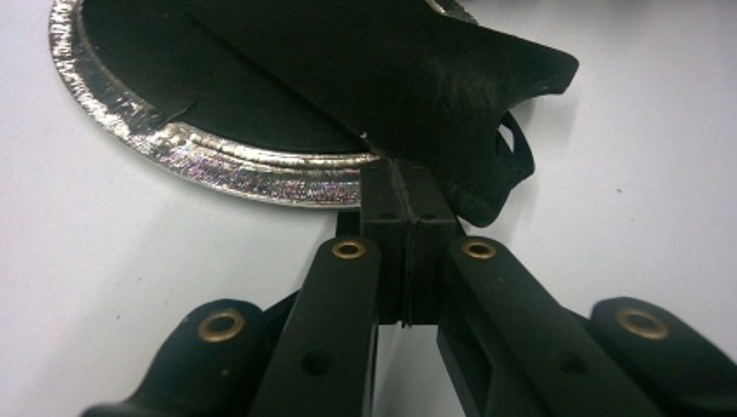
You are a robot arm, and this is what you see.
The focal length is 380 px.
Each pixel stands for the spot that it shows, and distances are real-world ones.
How far does point (160,115) sit from point (322,113)? Reply in plain English.

Around 1.8 inches, point to point.

Which object has the greater depth, point (160,115) or point (609,66)? Reply in plain English.

Point (609,66) is farther.

Using depth, how far is point (692,235) from point (609,66)? Reply in plain English.

Roughly 2.8 inches.

Could you estimate how far point (692,235) is from the camera? Reply in plain English.

The camera is 4.4 inches from point (692,235).

Checking: how far is point (256,284) from my camera right now? Reply in plain English.

About 4.1 inches from the camera.

At what distance from the camera does point (18,230) appear? Reply in plain English.

Around 4.2 inches.

Camera distance of point (219,289)? Reply in plain English.

I'd say 4.0 inches.

depth from camera for point (322,113)
Reply in plain English.

Close to 4.2 inches.

